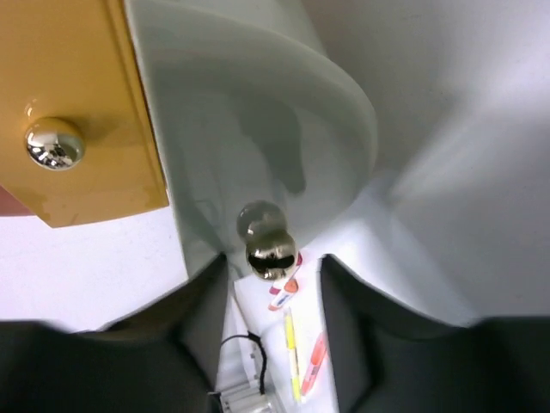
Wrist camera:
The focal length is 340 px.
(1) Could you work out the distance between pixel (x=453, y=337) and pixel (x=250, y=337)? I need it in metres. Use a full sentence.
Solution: The Euclidean distance from pixel (x=453, y=337) to pixel (x=250, y=337) measures 0.632 m.
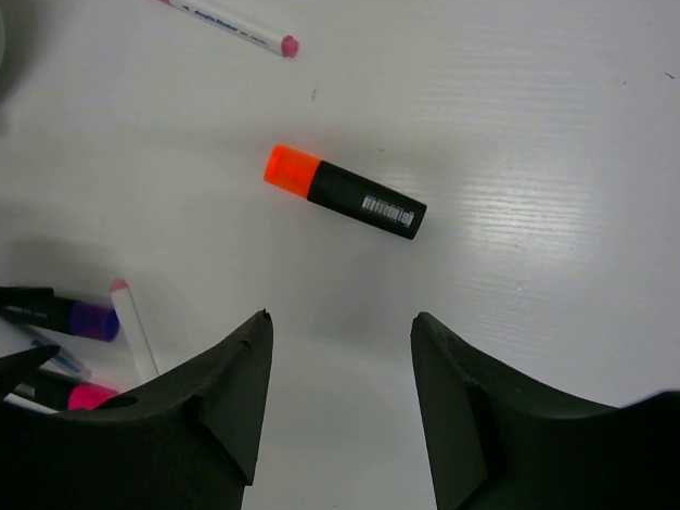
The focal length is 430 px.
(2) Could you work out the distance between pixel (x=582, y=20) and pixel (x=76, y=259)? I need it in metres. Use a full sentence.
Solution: The Euclidean distance from pixel (x=582, y=20) to pixel (x=76, y=259) measures 0.380 m.
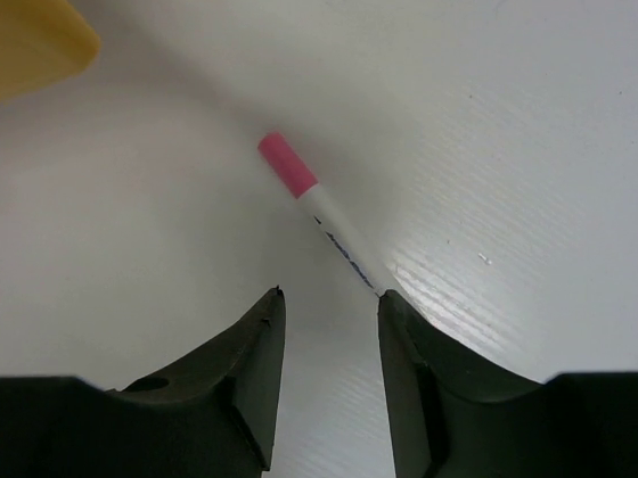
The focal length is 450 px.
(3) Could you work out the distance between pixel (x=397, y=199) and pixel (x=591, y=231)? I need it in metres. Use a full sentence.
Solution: The Euclidean distance from pixel (x=397, y=199) to pixel (x=591, y=231) measures 0.095 m.
